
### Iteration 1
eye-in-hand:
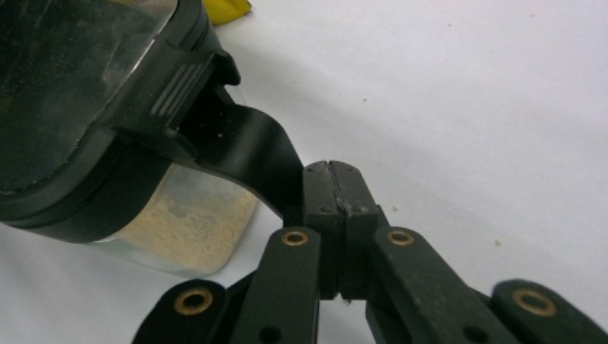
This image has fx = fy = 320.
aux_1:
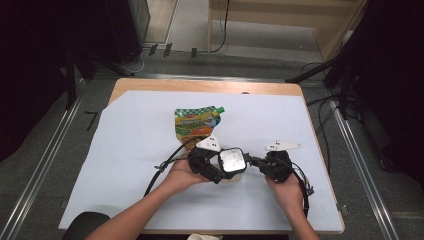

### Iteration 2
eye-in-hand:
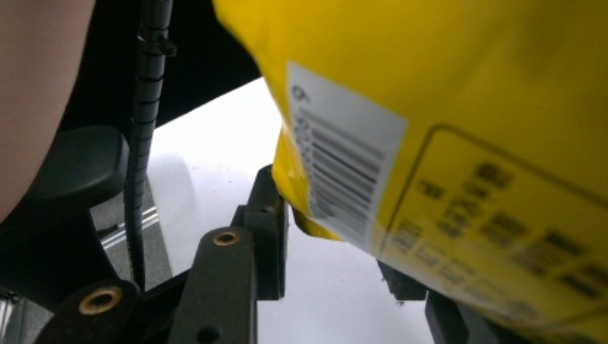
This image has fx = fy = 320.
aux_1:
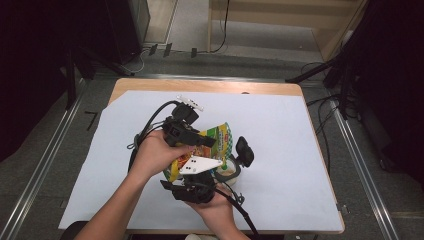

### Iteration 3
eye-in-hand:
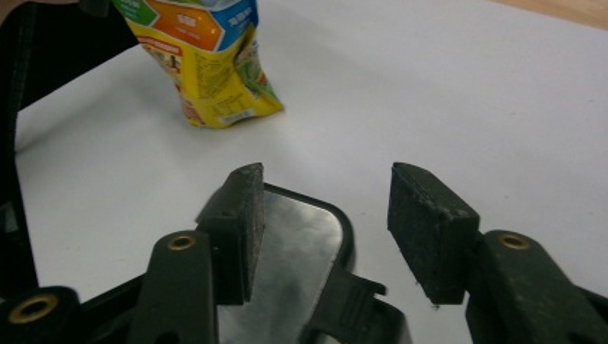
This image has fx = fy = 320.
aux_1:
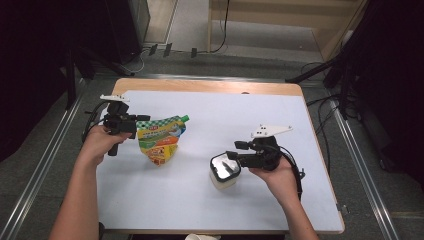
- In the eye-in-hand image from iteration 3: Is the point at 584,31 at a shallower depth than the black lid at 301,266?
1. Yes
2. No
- 2. No
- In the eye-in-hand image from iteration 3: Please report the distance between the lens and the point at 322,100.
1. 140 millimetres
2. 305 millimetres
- 2. 305 millimetres
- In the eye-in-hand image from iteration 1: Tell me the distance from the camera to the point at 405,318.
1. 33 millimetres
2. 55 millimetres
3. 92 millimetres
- 2. 55 millimetres
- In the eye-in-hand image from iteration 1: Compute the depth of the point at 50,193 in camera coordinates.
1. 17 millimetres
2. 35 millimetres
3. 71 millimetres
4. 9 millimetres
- 3. 71 millimetres
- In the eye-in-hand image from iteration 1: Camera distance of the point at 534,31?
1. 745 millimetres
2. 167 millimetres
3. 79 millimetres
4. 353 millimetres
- 2. 167 millimetres
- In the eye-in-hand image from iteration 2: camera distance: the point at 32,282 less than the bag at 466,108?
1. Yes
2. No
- 2. No
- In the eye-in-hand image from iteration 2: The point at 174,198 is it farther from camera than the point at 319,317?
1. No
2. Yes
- 2. Yes
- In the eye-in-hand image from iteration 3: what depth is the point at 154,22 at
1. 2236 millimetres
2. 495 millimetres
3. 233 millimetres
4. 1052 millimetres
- 3. 233 millimetres
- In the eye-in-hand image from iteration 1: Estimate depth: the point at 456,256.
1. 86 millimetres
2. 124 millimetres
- 2. 124 millimetres
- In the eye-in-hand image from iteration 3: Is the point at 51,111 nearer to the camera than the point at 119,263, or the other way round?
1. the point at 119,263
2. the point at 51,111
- 1. the point at 119,263
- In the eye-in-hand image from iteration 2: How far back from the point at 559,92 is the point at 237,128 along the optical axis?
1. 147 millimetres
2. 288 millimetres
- 2. 288 millimetres
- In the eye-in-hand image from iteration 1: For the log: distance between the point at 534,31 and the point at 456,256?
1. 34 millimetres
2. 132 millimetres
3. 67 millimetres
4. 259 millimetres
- 2. 132 millimetres
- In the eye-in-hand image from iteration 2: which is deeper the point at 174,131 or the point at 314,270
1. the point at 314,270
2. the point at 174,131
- 2. the point at 174,131
